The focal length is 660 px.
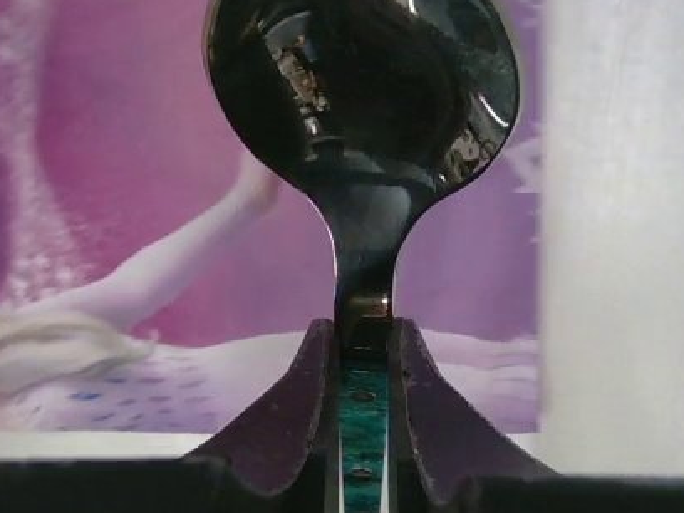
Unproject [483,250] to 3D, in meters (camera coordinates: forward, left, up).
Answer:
(0.249, -0.054, 0.002)

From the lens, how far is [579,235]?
0.790 feet

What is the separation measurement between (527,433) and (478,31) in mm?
226

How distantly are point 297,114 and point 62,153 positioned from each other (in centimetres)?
16.4

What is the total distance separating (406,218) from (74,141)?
0.169m

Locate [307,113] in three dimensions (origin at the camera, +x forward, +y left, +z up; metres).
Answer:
(0.122, 0.006, 0.027)

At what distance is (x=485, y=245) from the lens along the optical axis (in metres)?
0.248

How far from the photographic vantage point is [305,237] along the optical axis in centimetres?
25.9

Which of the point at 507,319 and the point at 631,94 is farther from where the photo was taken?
the point at 507,319

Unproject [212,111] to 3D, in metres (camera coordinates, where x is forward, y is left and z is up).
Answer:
(0.235, 0.046, 0.052)

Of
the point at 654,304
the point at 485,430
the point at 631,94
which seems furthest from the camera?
the point at 654,304

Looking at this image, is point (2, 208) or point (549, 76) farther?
point (2, 208)

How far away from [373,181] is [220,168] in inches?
5.23

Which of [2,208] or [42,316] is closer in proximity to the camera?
[2,208]

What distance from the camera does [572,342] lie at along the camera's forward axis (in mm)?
268

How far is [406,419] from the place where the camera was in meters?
0.089

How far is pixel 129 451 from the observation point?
34.6 centimetres

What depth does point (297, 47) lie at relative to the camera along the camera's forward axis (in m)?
0.117

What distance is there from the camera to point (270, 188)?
24.9 cm

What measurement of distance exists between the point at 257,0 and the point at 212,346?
0.677 ft

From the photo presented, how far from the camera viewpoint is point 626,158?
22.2 centimetres

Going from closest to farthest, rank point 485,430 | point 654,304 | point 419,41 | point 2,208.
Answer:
point 485,430
point 419,41
point 654,304
point 2,208

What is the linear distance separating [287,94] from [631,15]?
0.134 meters
